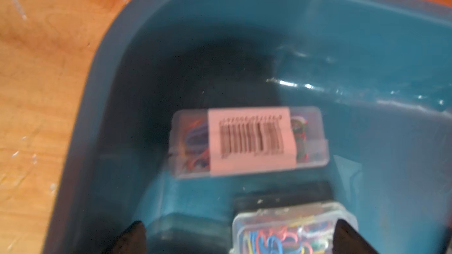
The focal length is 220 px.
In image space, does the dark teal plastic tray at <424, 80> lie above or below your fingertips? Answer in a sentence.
In the picture, the dark teal plastic tray at <424, 80> is above the fingertips.
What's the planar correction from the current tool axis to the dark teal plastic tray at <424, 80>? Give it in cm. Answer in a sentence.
In the gripper frame, pointing the fingers straight at the dark teal plastic tray at <424, 80> calls for a shift of 10.8 cm right and 4.4 cm up.
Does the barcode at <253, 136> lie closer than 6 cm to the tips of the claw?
yep
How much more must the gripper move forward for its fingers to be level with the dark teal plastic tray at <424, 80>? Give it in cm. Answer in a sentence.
The approach depth from the fingertips to the dark teal plastic tray at <424, 80> is about 5.8 cm.
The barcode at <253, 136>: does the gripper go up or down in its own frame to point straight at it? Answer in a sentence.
In the tool frame, pointing straight at the barcode at <253, 136> requires the gripper to move up.
